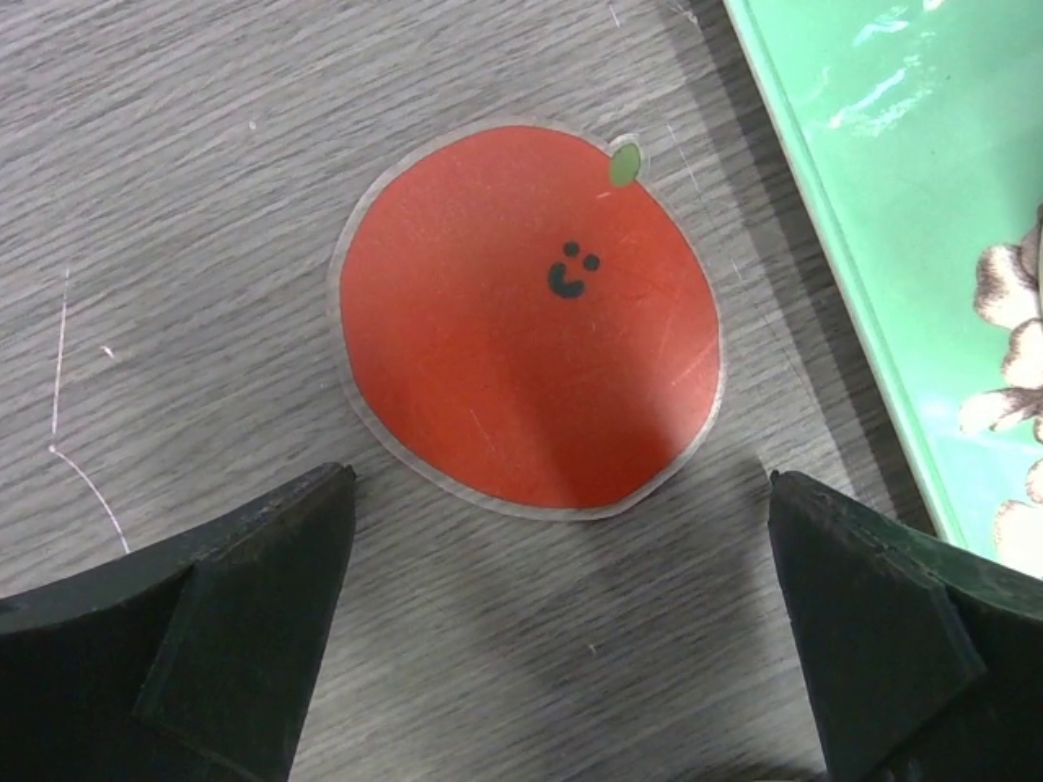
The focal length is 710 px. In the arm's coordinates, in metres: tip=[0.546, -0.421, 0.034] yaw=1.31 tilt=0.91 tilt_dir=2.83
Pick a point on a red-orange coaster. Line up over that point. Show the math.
Red-orange coaster: at (527, 310)
Where the gripper would land: (558, 478)
Offset right in the picture ≈ -0.007 m
Offset up in the picture ≈ 0.037 m
Picture right, in the arm's axes = (cos(yaw), sin(yaw)) = (cos(1.31), sin(1.31)) = (0.258, 0.966)
Picture up, in the arm's axes = (-sin(yaw), cos(yaw)) = (-0.966, 0.258)
Move = offset right × picture right + offset up × picture up = -0.007 × (0.258, 0.966) + 0.037 × (-0.966, 0.258) = (-0.038, 0.003) m
Target = tip + move = (0.546, -0.421) + (-0.038, 0.003) = (0.508, -0.418) m
Distance to move = √((-0.038)² + 0.003²) = 0.038 m
Lined up before moving (within 0.02 m)? 0.038 ≥ 0.02, so no
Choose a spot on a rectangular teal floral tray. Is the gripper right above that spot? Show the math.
Rectangular teal floral tray: at (934, 96)
Where the gripper would land: (558, 478)
Offset right in the picture ≈ 0.082 m
Offset up in the picture ≈ 0.083 m
Picture right, in the arm's axes = (cos(yaw), sin(yaw)) = (cos(1.31), sin(1.31)) = (0.258, 0.966)
Picture up, in the arm's axes = (-sin(yaw), cos(yaw)) = (-0.966, 0.258)
Move = offset right × picture right + offset up × picture up = 0.082 × (0.258, 0.966) + 0.083 × (-0.966, 0.258) = (-0.059, 0.101) m
Target = tip + move = (0.546, -0.421) + (-0.059, 0.101) = (0.487, -0.320) m
Distance to move = √((-0.059)² + 0.101²) = 0.117 m
Lined up (within 0.02 m)? 0.117 ≥ 0.02, so no
